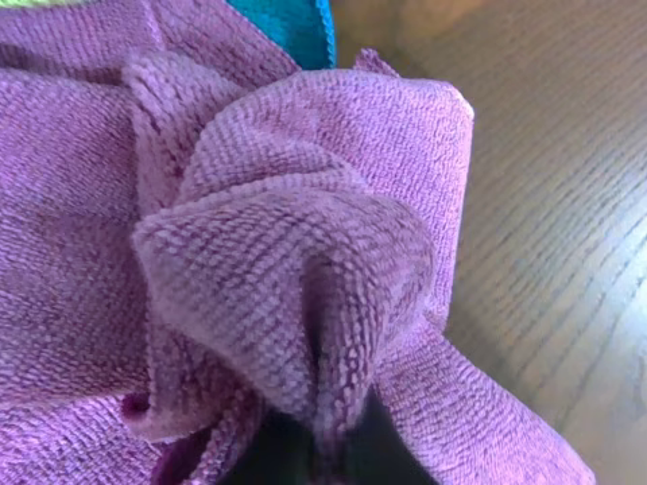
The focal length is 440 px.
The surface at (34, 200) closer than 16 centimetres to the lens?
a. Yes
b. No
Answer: a.
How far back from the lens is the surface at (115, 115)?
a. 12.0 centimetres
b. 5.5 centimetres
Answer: a.
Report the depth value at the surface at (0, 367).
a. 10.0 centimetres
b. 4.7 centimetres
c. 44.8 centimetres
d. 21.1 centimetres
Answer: a.
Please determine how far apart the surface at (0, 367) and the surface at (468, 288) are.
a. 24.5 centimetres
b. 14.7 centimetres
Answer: b.
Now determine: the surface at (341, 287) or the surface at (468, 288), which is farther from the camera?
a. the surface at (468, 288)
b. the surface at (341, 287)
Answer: a.
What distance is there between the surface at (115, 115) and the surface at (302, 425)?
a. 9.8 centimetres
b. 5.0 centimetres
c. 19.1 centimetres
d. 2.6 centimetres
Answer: a.
